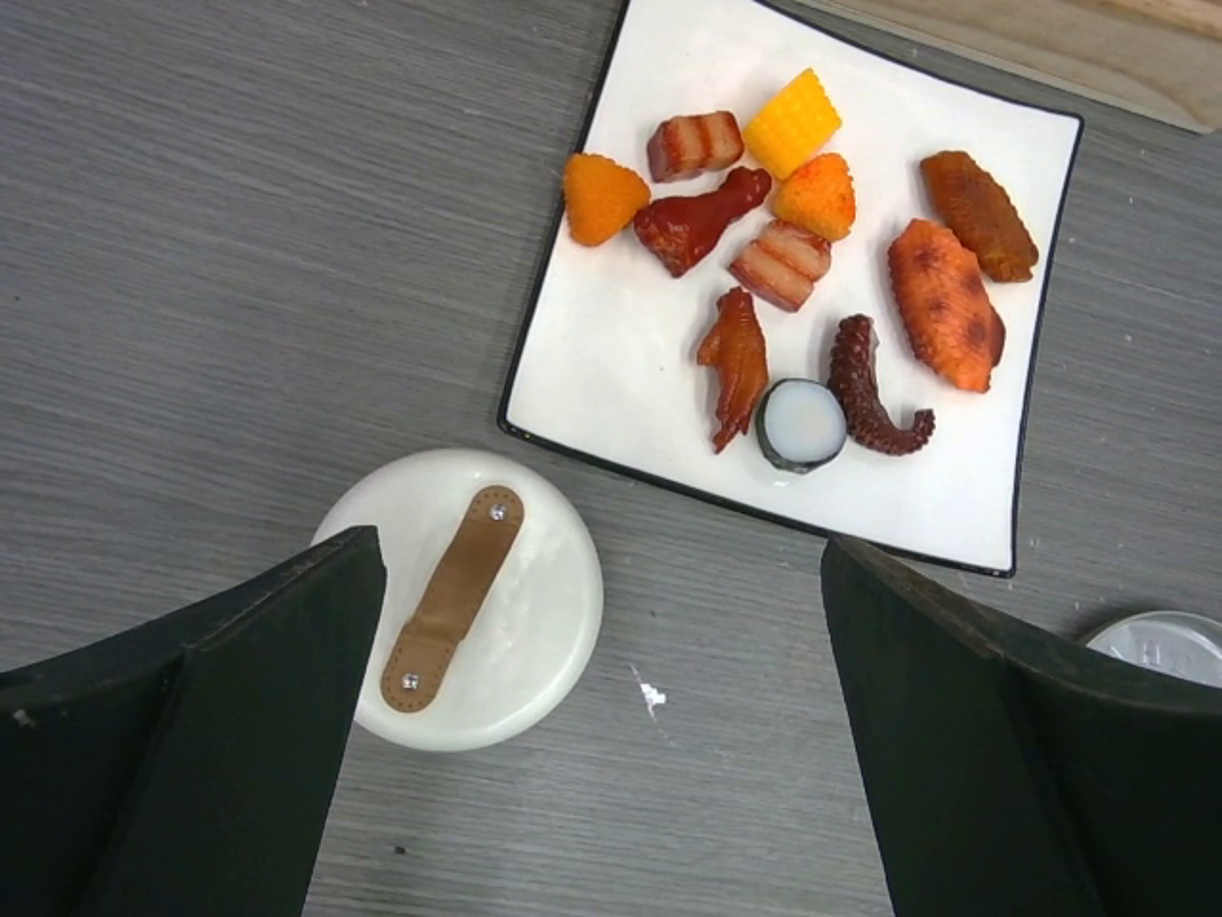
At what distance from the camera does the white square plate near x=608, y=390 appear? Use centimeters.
28.5 cm
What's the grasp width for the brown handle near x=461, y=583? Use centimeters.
1.8 cm
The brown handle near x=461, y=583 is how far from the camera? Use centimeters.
24.2 cm
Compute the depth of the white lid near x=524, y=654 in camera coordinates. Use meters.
0.261 m
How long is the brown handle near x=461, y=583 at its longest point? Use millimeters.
82 mm
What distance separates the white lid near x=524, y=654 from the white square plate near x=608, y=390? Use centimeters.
10.1 cm
